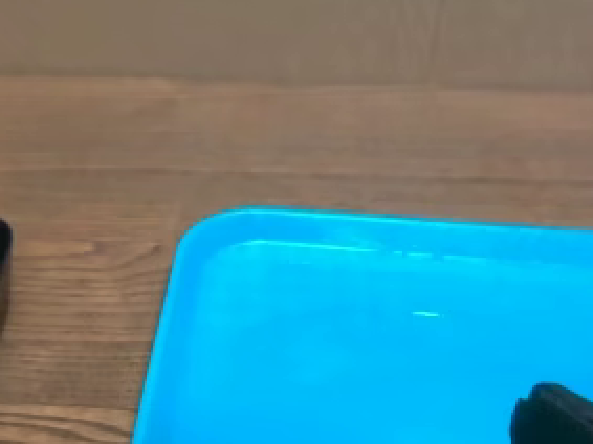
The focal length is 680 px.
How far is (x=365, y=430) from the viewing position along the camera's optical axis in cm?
30.1

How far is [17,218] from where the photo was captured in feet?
1.340

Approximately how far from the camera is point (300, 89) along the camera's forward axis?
0.604 metres

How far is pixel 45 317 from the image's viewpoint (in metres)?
0.340

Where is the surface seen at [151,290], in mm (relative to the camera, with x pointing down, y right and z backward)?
(37, -79, -367)

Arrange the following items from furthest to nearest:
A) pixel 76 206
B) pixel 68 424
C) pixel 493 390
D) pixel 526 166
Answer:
pixel 526 166, pixel 76 206, pixel 493 390, pixel 68 424

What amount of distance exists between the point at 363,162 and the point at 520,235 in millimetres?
129

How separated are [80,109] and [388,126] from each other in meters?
0.251

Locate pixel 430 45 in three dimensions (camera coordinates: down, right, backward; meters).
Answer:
(-0.157, 0.116, -0.617)

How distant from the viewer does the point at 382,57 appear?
0.621 metres

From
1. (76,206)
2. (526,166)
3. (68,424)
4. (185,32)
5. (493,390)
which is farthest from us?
(185,32)

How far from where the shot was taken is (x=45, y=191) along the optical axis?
1.429 ft

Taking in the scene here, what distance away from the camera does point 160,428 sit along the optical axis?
285 millimetres

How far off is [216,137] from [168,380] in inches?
10.04

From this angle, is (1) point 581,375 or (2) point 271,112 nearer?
(1) point 581,375

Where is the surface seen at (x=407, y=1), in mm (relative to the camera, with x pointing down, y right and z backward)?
(-191, 93, -594)

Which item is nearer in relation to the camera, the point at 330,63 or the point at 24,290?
the point at 24,290

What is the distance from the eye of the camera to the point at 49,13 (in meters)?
0.580

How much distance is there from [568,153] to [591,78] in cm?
14.6

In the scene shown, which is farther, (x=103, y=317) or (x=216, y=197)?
(x=216, y=197)

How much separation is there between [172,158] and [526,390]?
0.275 meters

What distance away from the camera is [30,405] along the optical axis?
0.294 m

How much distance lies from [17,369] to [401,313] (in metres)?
0.193
